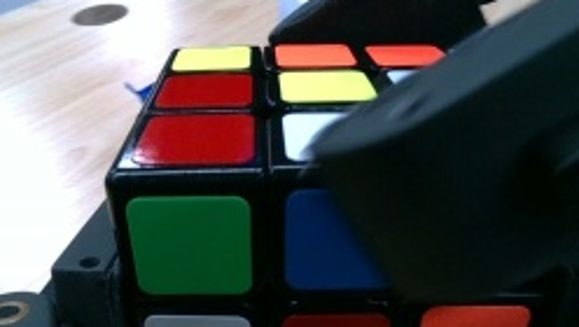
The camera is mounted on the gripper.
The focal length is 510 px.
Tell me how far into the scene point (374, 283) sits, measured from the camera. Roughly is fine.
Approximately 7 centimetres.

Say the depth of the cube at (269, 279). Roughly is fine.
7 centimetres, roughly.

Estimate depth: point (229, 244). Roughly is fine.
Estimated at 7 centimetres.

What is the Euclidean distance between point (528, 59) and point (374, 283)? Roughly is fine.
It's about 4 centimetres.

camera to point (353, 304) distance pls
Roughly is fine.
That's 7 centimetres.

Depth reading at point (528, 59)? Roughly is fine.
The camera is 5 centimetres from point (528, 59).

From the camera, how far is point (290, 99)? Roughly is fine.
7 centimetres, roughly.

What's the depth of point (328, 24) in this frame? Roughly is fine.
About 11 centimetres.

